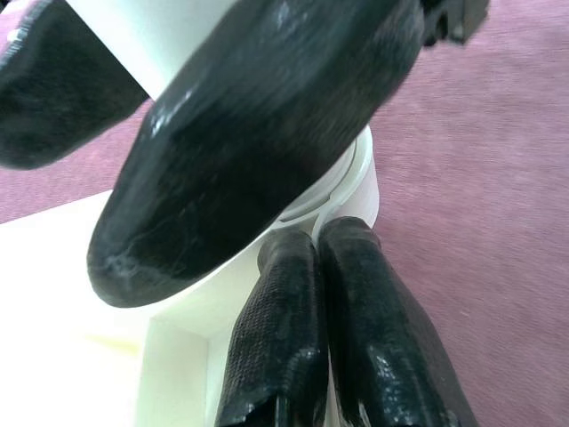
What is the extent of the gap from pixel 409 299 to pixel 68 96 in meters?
0.10

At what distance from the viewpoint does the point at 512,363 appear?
138 mm

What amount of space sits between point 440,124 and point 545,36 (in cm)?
9.0

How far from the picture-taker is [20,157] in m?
0.10

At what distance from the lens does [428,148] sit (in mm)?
204

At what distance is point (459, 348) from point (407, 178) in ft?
0.30

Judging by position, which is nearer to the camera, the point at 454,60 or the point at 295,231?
the point at 295,231

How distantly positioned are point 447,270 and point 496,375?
0.148ft

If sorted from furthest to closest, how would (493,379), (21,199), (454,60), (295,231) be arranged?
(21,199)
(454,60)
(493,379)
(295,231)

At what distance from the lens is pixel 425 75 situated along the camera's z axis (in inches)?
9.25

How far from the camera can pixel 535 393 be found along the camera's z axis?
0.13 meters

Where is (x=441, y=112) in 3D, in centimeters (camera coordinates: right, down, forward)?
(9.1, -5.9, 21.5)

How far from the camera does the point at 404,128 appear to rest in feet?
0.71

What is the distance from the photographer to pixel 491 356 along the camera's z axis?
14.1 cm

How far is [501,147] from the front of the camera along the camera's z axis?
0.619 ft

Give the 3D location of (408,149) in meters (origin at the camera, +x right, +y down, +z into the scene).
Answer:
(0.069, -0.036, 0.208)

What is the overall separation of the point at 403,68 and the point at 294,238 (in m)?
0.04

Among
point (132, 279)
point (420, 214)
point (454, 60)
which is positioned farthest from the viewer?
point (454, 60)

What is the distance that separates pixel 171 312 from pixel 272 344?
0.11 m

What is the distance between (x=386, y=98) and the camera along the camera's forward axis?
63 millimetres

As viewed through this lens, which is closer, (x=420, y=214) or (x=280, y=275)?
(x=280, y=275)

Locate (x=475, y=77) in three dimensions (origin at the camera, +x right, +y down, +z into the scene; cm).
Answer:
(11.5, -8.2, 22.1)

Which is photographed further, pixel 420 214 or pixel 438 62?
pixel 438 62
